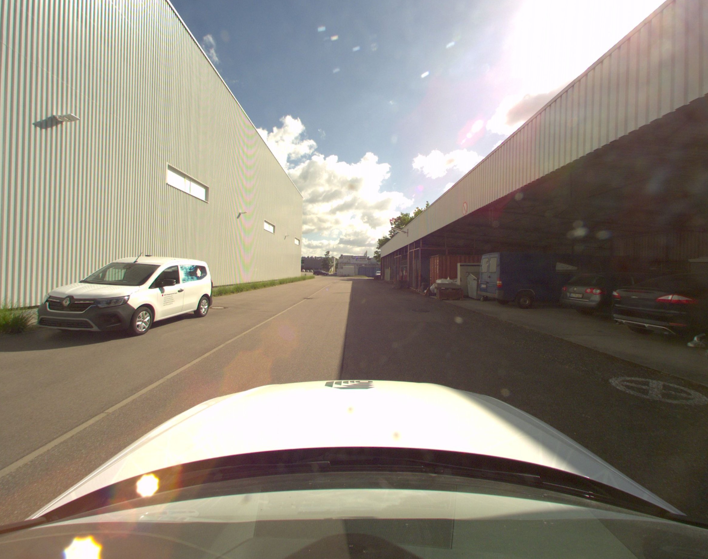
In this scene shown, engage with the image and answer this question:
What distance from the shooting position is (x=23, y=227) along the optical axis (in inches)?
319

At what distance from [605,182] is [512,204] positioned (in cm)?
459

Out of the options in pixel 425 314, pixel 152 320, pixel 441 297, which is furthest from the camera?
pixel 441 297

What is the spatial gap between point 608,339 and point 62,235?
1547cm

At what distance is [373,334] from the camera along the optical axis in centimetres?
709

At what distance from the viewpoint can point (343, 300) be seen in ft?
50.1

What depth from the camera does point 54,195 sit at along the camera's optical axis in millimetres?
8856

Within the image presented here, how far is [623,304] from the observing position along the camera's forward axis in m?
6.87

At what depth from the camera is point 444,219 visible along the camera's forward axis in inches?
611

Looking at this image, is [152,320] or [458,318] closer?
[152,320]

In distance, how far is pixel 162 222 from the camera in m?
14.1

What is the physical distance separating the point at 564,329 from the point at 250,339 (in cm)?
769

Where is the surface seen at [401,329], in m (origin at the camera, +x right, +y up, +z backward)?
(1.19, -1.26, -7.59)

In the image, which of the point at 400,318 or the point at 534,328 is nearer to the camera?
the point at 534,328

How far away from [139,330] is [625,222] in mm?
24325

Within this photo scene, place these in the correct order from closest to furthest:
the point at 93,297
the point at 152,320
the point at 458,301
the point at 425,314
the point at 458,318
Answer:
the point at 93,297, the point at 152,320, the point at 458,318, the point at 425,314, the point at 458,301

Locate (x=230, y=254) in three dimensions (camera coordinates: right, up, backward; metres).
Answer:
(-9.58, 1.93, -22.22)

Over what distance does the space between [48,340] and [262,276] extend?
981 inches

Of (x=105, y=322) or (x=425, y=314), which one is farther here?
(x=425, y=314)

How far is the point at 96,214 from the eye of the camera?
10402 mm

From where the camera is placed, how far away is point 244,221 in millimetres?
24892

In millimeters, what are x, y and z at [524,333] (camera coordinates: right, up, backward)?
(4046, -1263, -7187)

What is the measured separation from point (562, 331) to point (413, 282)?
58.9 ft
